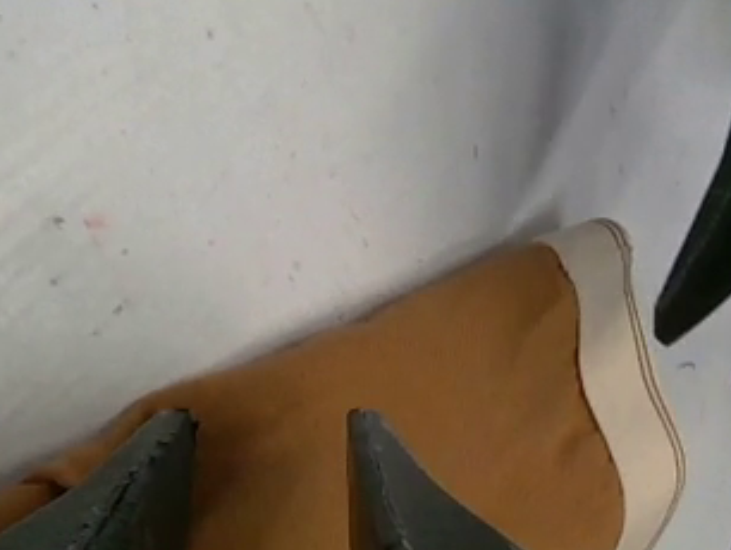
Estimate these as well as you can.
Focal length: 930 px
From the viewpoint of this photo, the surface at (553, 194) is 0.275 m away.
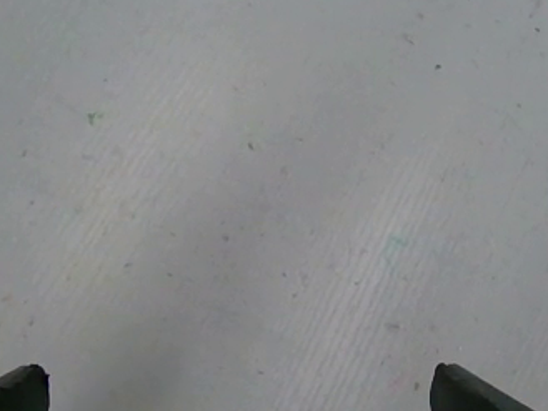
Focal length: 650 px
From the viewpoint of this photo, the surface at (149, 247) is 0.278 m away.
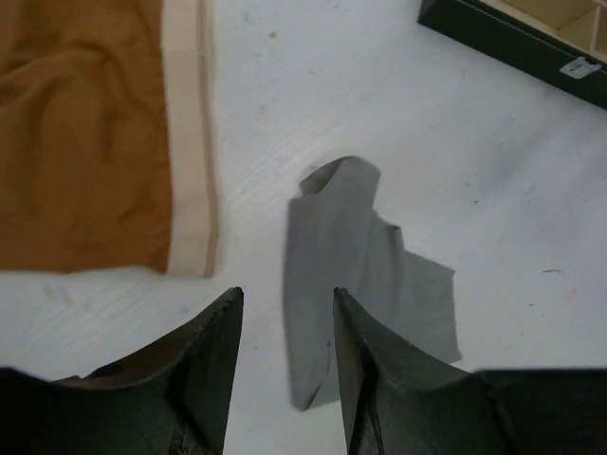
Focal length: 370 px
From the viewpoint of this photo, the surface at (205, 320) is 0.105 m away.
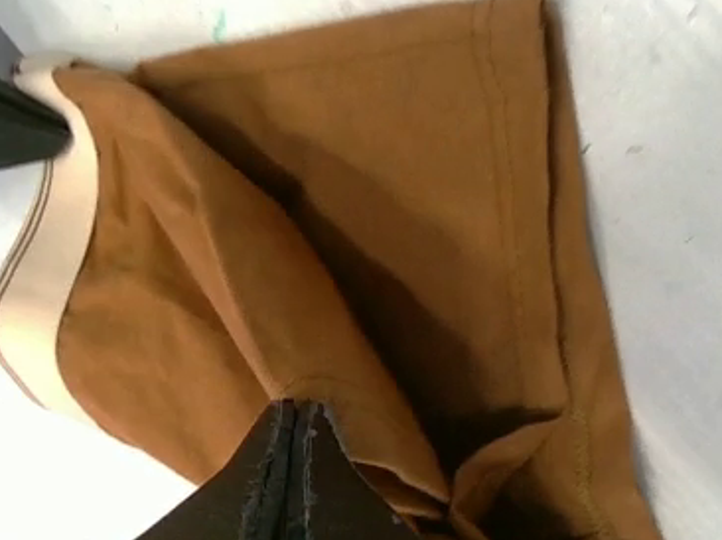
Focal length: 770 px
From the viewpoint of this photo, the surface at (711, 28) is 0.148 m away.
